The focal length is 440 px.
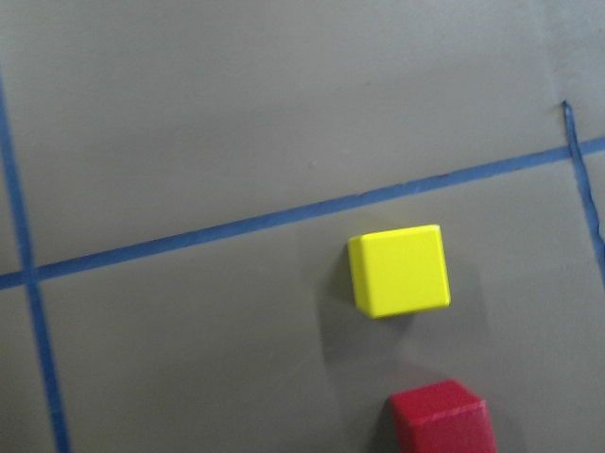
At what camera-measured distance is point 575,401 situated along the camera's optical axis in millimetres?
317

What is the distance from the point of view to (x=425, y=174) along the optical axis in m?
0.32

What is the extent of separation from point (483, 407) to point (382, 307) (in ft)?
0.29

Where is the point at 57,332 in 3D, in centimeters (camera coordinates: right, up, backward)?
(-16.8, -7.1, -30.0)

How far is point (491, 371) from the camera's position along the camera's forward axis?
0.32 m

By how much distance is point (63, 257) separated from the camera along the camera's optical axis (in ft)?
1.00

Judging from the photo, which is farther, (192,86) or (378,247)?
(192,86)

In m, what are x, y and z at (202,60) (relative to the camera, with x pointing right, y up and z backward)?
(-0.072, 0.121, -0.317)

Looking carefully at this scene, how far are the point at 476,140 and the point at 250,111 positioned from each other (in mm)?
167

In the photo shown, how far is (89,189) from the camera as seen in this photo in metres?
0.31

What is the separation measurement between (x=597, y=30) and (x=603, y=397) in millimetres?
276

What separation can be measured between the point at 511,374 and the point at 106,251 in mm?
300

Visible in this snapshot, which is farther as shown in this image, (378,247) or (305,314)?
(305,314)

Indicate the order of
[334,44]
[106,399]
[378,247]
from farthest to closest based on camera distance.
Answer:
[334,44]
[106,399]
[378,247]

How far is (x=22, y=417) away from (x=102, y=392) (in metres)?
0.06

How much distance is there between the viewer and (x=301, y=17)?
1.058 feet

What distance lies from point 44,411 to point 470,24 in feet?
1.35

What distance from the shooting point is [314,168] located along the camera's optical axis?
31.7cm

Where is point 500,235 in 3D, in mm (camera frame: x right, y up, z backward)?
(144, -5, -321)

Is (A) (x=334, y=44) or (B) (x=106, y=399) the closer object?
(B) (x=106, y=399)

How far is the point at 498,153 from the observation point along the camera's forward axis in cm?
32.5

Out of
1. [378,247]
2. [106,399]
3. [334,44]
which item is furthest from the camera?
[334,44]

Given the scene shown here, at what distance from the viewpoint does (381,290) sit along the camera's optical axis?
0.27 meters
